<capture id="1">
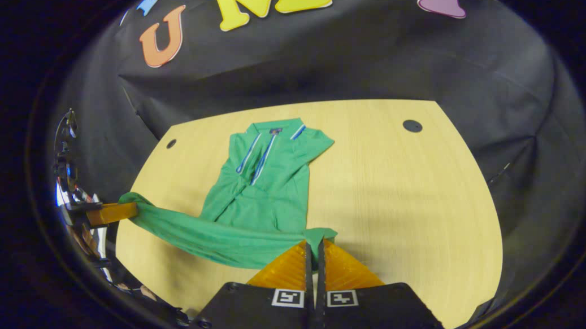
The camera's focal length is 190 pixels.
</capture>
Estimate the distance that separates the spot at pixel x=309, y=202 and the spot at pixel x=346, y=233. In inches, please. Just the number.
3.8

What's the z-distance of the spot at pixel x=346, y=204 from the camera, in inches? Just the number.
12.0

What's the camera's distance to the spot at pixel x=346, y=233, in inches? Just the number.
10.6

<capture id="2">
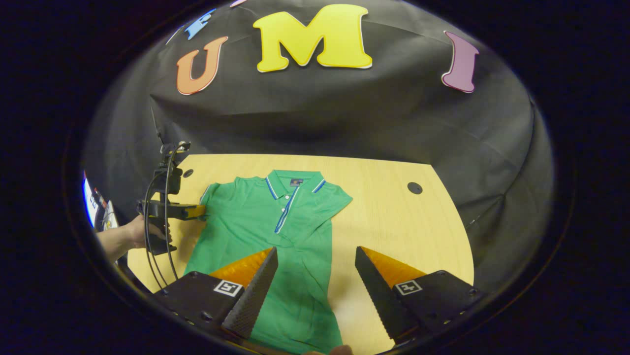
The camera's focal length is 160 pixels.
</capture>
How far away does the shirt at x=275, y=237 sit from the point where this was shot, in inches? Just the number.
12.4

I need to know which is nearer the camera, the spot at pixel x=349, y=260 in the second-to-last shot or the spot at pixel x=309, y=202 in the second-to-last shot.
spot at pixel x=349, y=260 in the second-to-last shot

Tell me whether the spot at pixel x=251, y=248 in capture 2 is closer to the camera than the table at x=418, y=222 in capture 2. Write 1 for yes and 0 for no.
1

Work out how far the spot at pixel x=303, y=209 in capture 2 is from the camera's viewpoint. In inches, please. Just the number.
14.7

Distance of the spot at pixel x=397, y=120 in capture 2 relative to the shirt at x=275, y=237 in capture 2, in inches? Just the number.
20.1

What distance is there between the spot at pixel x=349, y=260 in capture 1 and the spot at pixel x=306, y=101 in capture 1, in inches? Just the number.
23.2

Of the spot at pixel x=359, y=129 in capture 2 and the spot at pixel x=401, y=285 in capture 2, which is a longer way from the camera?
spot at pixel x=359, y=129 in capture 2

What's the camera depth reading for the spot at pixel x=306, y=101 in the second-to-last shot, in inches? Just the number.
23.4

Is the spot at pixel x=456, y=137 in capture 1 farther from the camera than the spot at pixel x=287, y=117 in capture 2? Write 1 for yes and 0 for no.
0

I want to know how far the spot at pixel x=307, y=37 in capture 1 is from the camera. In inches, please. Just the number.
14.9

